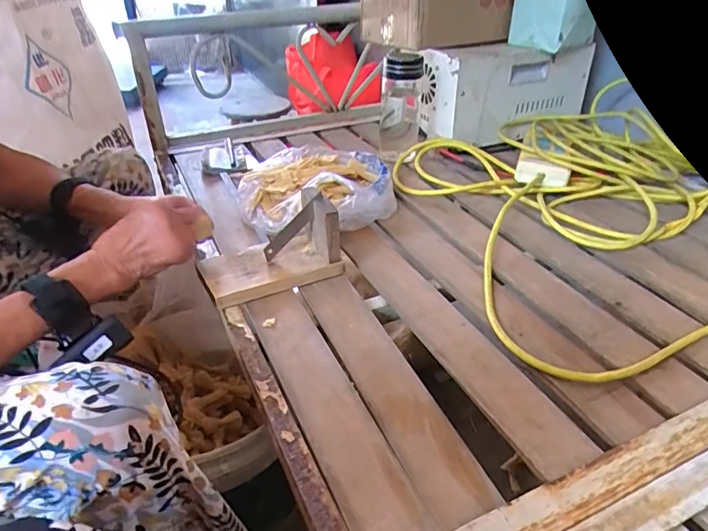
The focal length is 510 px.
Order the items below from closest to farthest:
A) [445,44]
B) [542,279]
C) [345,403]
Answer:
[345,403] → [542,279] → [445,44]

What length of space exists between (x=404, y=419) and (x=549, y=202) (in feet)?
1.543

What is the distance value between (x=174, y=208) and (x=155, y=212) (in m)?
0.021

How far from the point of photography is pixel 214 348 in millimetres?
758

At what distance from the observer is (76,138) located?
80.2cm

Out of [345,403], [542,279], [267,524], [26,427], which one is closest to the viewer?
[26,427]

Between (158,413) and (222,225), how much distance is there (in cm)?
41.6

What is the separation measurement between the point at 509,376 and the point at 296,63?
1.421m

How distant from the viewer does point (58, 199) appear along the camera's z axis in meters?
0.615

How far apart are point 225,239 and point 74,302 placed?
295 millimetres

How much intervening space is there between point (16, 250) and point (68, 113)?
24.7 cm

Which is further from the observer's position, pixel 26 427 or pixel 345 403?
pixel 345 403

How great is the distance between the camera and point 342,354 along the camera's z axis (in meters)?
0.508

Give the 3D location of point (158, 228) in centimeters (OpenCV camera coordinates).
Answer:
(-19.2, -3.7, 49.8)

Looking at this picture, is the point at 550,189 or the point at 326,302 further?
the point at 550,189

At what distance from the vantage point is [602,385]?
1.553 feet

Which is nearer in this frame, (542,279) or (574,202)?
(542,279)

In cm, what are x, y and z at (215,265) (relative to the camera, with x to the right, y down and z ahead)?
(-16.6, 0.0, 60.4)

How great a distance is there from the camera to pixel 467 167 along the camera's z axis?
0.907 metres

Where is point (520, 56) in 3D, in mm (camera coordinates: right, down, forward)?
(295, -369, 894)

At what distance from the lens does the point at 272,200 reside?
745mm

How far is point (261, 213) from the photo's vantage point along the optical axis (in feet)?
2.361

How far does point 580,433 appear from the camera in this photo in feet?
1.405
